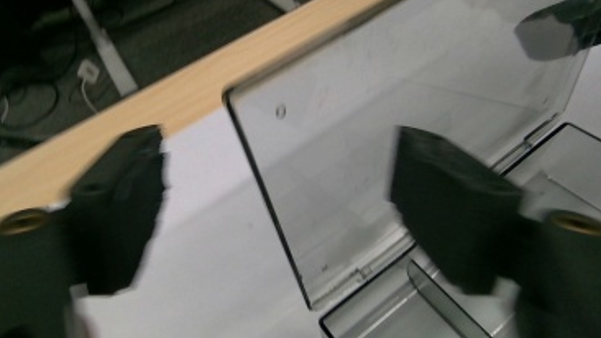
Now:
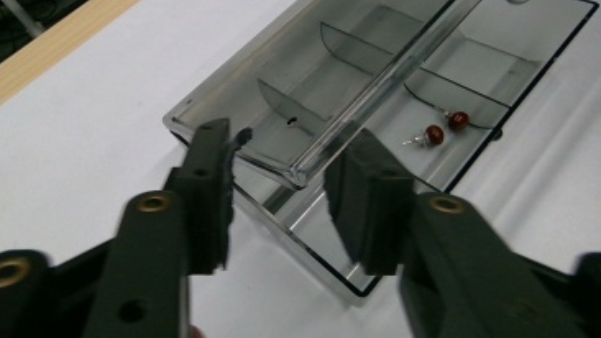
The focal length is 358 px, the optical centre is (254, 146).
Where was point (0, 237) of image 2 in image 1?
out of view
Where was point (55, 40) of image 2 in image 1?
[151, 105]
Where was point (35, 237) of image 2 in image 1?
out of view
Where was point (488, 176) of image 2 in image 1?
out of view
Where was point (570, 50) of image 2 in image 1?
out of view
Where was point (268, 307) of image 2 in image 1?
out of view
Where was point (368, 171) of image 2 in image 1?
on the gripper
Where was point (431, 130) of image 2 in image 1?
out of view
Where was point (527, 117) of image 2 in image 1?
out of view
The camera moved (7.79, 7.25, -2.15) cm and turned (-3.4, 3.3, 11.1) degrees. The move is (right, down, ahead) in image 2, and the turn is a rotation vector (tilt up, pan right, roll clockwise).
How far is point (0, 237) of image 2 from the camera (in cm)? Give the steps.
In image 1: out of view, so can't triangulate
Depth ~ 22.9 cm
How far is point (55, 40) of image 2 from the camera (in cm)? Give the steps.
In image 1: (151, 105)
Lens distortion: small
With the camera's turn undone = (151, 105) rotated by (3.4, -3.3, -11.1) degrees = (119, 106)
Shift in y = 106 - 40 = 66 px
Pixels from centre = 106 - 146 = -40 px
Depth = (focal length * move down - pixels from centre * move ahead) / shift = (358 * 7.25 - (-40) * (-2.15)) / 66 = (2595.5 - 86) / 66 = 2509.5 / 66 = 38.0 cm
